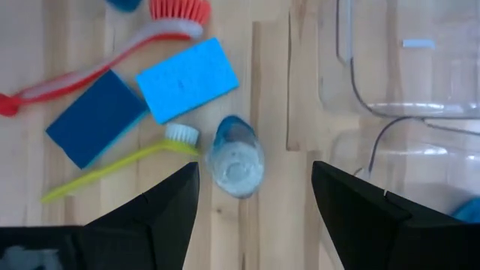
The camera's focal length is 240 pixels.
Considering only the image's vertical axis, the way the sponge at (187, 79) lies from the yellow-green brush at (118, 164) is up.
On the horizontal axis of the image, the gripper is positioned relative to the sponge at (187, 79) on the right.
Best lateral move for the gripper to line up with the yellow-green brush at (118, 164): left.
